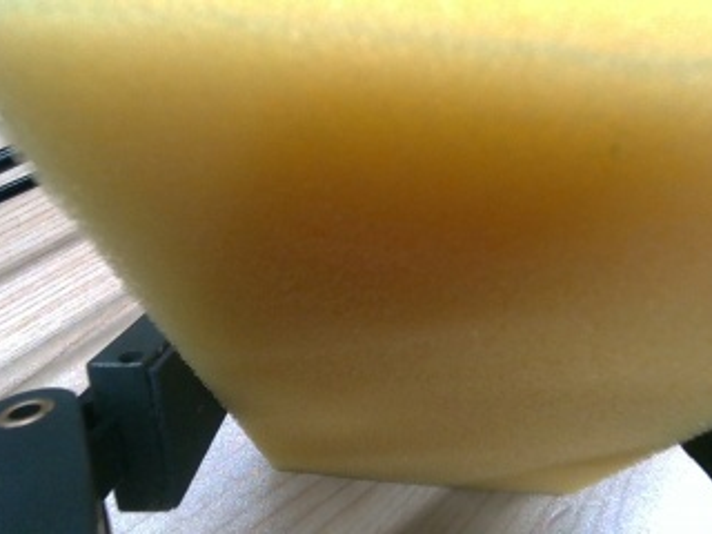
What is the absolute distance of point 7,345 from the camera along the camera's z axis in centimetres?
13.2

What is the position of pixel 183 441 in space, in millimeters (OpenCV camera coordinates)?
(-25, 26, 72)

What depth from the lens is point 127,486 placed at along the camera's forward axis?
71 mm

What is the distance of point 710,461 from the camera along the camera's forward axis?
0.233 ft

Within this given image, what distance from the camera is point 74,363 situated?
0.422ft

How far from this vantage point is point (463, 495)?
0.11 meters

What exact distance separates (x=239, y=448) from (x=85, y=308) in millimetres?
61

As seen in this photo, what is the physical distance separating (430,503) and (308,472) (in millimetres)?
29

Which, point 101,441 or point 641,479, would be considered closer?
point 101,441

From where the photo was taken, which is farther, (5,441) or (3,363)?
(3,363)

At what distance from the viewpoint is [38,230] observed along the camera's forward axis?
0.499ft

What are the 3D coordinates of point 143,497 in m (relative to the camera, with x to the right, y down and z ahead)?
(-0.030, 0.033, 0.071)

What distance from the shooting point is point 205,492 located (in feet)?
0.36

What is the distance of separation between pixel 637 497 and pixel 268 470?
0.284 feet

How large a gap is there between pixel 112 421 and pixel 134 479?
0.034 ft

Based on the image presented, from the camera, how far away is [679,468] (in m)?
0.11

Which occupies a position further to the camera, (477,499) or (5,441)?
(477,499)

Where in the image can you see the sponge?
(450, 223)
